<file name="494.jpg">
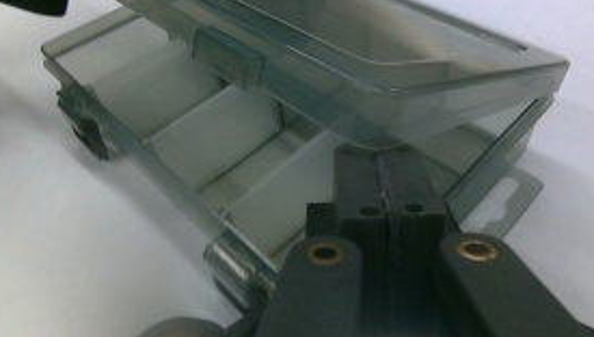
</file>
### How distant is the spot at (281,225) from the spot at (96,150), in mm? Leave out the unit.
115

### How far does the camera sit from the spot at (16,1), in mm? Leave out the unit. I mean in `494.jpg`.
217

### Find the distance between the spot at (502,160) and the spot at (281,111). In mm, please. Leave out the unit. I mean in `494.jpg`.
102

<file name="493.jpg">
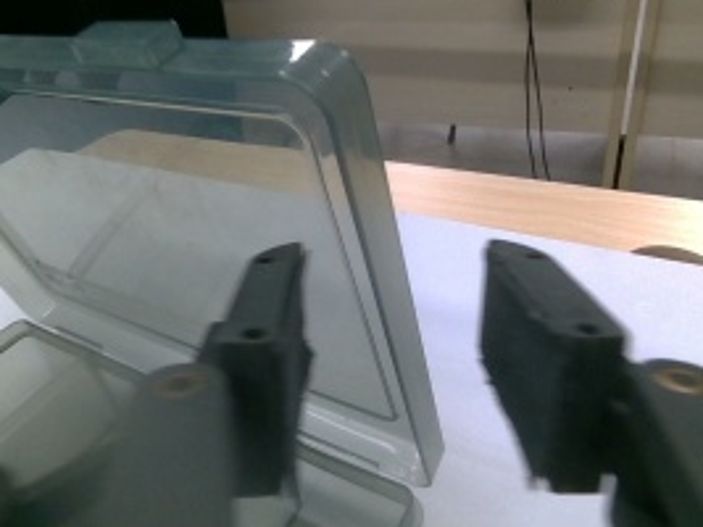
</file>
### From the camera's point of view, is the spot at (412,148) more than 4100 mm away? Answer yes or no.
No

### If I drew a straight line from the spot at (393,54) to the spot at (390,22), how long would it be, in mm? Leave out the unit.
78

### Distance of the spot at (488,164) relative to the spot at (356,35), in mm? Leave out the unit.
626

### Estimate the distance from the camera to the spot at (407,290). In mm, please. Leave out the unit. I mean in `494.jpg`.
79

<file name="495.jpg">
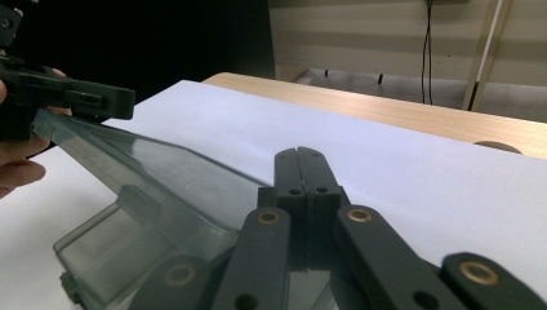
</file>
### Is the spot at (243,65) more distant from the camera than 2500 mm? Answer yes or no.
No

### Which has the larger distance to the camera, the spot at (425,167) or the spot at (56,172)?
spot at (56,172)

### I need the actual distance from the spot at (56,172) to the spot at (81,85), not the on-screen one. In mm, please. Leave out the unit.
254

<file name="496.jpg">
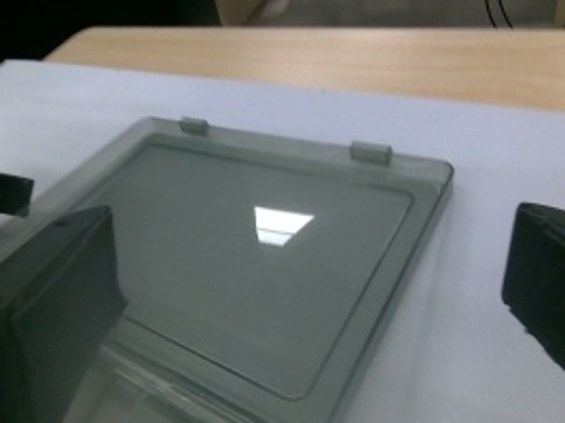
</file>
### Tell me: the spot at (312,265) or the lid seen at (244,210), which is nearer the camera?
spot at (312,265)

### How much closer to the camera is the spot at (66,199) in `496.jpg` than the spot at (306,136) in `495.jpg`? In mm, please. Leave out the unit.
69

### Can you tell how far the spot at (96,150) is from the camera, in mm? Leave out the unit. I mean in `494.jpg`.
223

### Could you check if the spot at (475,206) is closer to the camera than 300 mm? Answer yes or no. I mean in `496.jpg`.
Yes

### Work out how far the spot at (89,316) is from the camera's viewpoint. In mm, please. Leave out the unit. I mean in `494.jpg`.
180

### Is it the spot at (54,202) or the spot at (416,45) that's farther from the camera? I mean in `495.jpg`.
spot at (416,45)

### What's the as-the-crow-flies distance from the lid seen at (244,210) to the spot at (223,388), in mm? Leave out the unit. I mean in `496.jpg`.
89

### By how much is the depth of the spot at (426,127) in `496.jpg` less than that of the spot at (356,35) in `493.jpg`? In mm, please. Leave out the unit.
1243

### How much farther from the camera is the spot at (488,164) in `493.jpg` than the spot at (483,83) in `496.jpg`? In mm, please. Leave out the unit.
1566

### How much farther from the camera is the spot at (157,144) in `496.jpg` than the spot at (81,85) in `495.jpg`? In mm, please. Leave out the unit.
87

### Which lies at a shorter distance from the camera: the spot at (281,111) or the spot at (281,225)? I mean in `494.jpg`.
spot at (281,225)

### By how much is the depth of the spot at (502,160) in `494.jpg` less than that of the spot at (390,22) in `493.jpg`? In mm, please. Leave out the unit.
1263

